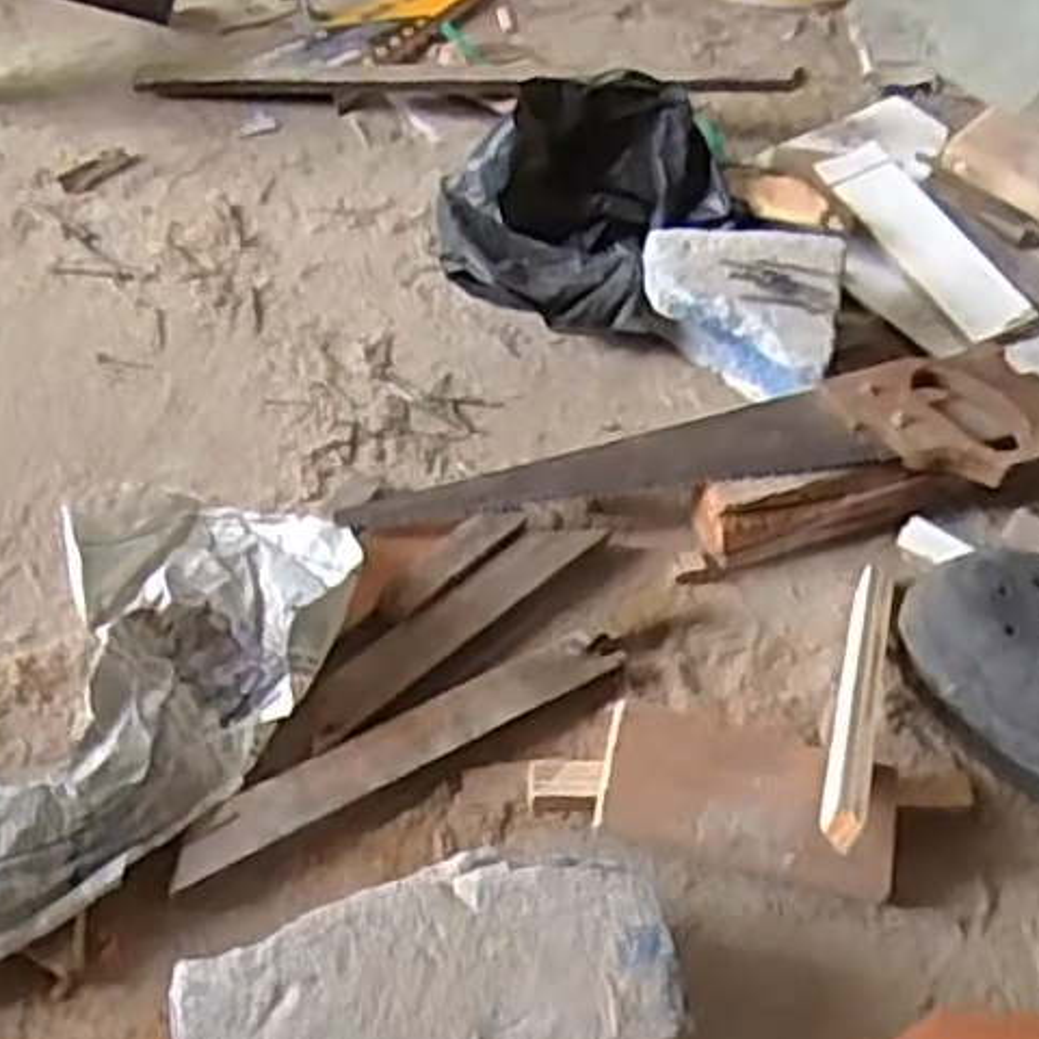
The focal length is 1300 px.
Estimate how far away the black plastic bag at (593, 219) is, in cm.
86.5
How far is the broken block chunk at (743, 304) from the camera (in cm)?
83.3
